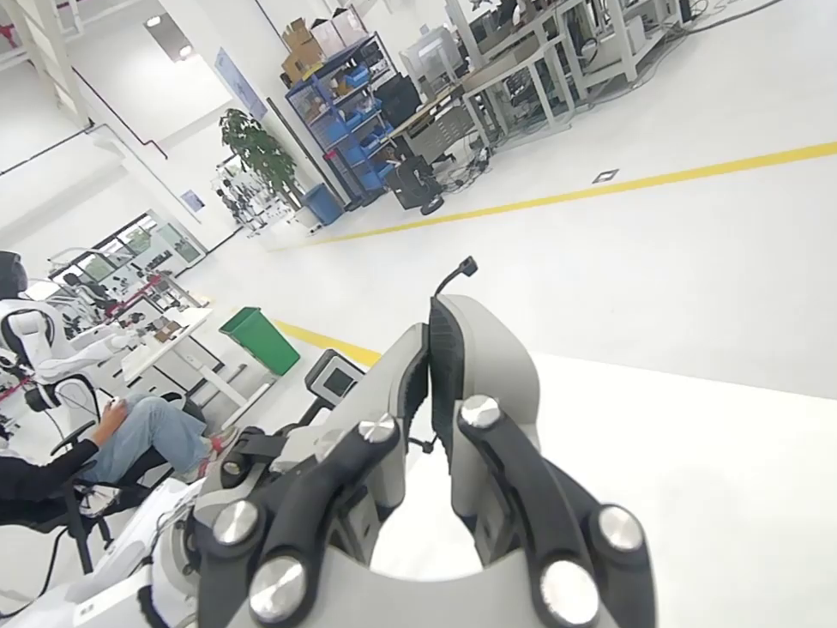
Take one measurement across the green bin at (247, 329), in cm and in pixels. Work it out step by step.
True size ≈ 49.3 cm
Opposite edges: (235, 315), (286, 371)
Size in the image = sqrt((286 - 235)^2 + (371 - 315)^2) = 76 px
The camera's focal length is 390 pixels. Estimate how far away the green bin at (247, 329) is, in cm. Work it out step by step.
Distance from the camera = focal length * true size / size in the image = 390 * 49.3 / 76 = 253.0 cm
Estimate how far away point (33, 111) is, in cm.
534.7
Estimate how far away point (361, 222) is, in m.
4.686
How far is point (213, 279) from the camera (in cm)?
572.0
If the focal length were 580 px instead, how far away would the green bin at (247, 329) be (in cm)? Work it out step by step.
Distance from the camera = focal length * true size / size in the image = 580 * 49.3 / 76 = 376.2 cm
